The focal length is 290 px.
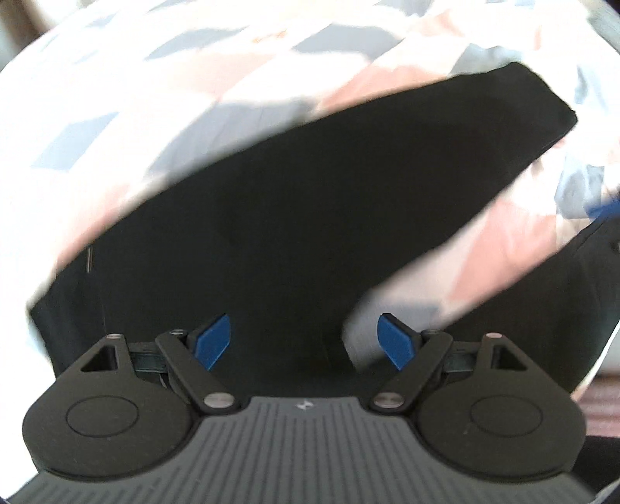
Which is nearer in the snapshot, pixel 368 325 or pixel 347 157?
pixel 368 325

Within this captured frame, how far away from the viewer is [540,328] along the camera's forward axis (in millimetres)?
212

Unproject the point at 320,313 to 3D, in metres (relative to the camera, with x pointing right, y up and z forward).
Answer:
(0.012, -0.049, 0.218)

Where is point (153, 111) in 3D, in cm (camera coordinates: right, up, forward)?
(-19.9, 18.1, 31.3)

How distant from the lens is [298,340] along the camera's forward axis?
8.19 inches

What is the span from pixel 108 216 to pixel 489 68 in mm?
601

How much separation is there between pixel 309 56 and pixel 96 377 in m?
0.43

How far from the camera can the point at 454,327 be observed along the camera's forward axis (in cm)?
21.9

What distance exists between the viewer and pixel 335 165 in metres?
0.27

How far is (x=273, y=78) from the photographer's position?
333mm

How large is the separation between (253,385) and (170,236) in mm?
147

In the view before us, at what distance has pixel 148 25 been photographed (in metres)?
0.40

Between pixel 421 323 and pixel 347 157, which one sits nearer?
pixel 421 323

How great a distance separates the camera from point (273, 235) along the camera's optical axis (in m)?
0.24

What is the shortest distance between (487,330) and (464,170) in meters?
0.17

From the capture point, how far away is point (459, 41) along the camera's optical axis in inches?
14.33

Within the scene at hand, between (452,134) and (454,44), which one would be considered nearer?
(452,134)
